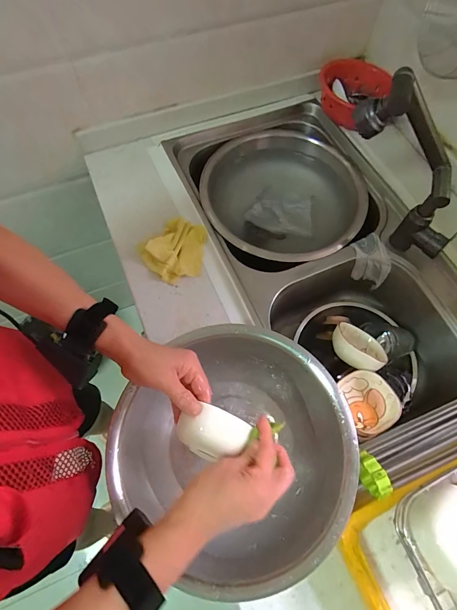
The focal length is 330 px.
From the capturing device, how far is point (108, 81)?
62.2 cm

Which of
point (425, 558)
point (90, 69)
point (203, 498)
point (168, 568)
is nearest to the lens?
point (168, 568)

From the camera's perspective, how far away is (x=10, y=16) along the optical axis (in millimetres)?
515

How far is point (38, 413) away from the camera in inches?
14.42

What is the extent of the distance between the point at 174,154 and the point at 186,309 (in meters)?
0.368

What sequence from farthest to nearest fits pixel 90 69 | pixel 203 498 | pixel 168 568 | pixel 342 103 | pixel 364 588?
pixel 342 103 > pixel 90 69 > pixel 364 588 > pixel 203 498 > pixel 168 568

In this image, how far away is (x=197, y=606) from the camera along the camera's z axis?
40.72 inches

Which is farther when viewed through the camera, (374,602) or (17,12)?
(17,12)

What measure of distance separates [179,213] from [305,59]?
45.7 cm

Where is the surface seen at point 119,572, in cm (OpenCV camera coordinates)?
(-8.6, 20.9, 26.1)

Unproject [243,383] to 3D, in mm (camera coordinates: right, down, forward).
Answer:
(23, 120, 510)

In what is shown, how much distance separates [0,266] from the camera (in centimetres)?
34.3

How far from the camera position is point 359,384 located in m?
0.563

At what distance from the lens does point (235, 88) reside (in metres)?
0.760

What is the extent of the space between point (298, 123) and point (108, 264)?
24.00 inches

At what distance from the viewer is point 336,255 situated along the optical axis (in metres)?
0.639

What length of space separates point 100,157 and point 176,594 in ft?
4.291

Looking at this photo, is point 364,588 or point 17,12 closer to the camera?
point 364,588

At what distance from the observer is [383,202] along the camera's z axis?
0.703 meters

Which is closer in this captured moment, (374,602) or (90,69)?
(374,602)

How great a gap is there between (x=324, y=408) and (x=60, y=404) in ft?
1.122

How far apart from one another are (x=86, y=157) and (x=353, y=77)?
0.625 metres

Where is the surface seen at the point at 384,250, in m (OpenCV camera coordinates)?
(0.301, -0.106, 0.644)
